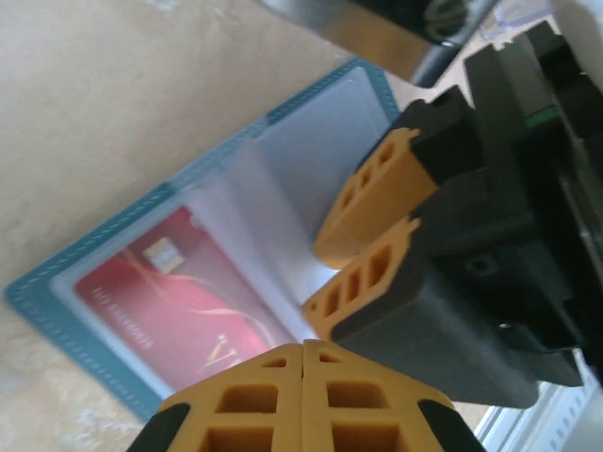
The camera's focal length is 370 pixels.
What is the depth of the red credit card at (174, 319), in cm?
12.3
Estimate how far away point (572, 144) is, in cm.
7.4
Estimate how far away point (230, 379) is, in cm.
7.3
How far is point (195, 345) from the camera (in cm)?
12.9
